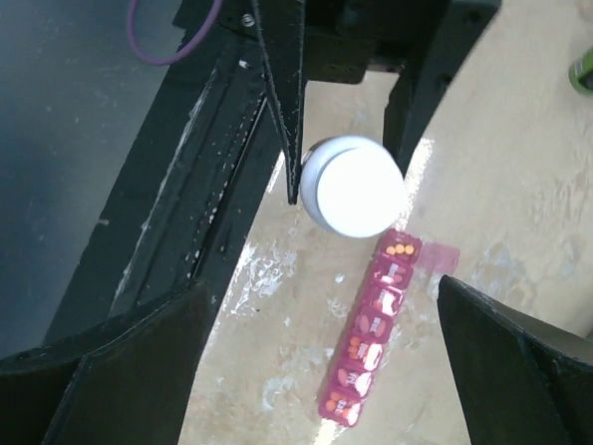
Only counting the approach direction, the white bottle is forward of the fingertip plane by 1.7in.
With respect to the fingers, the white bottle is located on the right.
